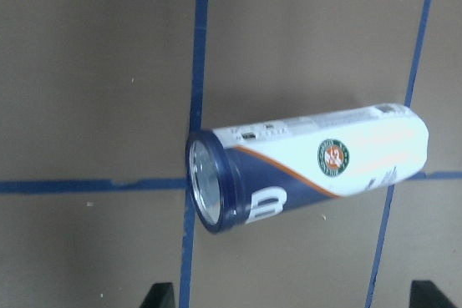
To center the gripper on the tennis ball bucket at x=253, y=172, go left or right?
left
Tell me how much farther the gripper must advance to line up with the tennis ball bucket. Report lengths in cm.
12
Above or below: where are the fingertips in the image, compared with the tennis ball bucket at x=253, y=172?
below
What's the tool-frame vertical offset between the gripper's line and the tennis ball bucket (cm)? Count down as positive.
-3
